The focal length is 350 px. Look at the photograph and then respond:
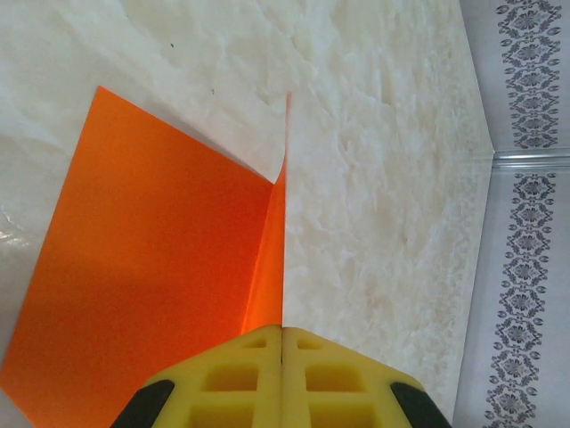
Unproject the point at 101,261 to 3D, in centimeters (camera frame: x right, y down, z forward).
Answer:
(-6.3, 1.6, 12.4)

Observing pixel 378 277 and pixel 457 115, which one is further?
pixel 457 115

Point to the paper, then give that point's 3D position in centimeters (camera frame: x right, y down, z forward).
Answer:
[160,267], at (-4.8, 2.1, 14.2)

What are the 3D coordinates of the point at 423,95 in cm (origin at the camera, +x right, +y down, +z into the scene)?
(15.4, -12.9, 37.2)

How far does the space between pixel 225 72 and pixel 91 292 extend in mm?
110

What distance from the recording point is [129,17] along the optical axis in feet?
0.414

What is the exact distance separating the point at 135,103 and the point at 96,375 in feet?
0.328

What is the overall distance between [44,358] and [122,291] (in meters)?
0.031

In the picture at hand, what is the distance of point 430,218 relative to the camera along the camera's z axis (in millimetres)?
416

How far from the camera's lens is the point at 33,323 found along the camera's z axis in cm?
10.9

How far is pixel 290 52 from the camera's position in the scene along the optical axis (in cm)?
19.8

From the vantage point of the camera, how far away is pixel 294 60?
0.201 metres

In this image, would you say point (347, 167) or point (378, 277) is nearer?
point (347, 167)

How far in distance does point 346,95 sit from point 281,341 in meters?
0.207

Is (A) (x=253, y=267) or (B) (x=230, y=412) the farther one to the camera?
(A) (x=253, y=267)

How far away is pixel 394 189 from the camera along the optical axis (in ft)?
1.065

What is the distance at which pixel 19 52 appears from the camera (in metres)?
0.102

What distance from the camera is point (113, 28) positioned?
0.122m
